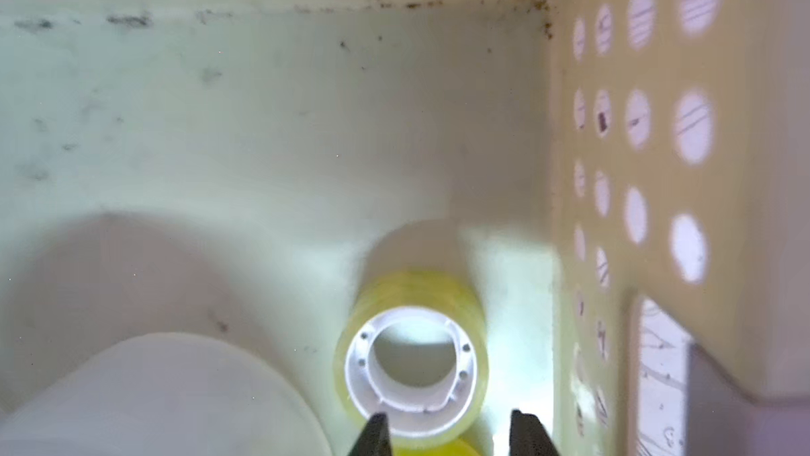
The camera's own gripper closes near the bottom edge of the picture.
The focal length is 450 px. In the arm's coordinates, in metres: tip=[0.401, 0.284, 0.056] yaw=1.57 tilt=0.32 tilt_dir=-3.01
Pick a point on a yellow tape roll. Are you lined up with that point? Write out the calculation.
Yellow tape roll: at (422, 299)
Spot straight below the gripper: (460, 365)
Gap right in the picture ~ -0.011 m
Gap up in the picture ~ 0.018 m
Picture right, in the arm's axes = (cos(yaw), sin(yaw)) = (cos(1.57), sin(1.57)) = (0.001, 1.000)
Picture up, in the arm's axes = (-sin(yaw), cos(yaw)) = (-1.000, 0.001)
Move = gap right * picture right + gap up * picture up = -0.011 * (0.001, 1.000) + 0.018 * (-1.000, 0.001) = (-0.018, -0.011) m
Target = tip + move = (0.401, 0.284) + (-0.018, -0.011) = (0.383, 0.273) m
Length of the move = sqrt((-0.018)**2 + (-0.011)**2) = 0.021 m
Lined up (within 0.02 m)? 0.021 >= 0.02, so no
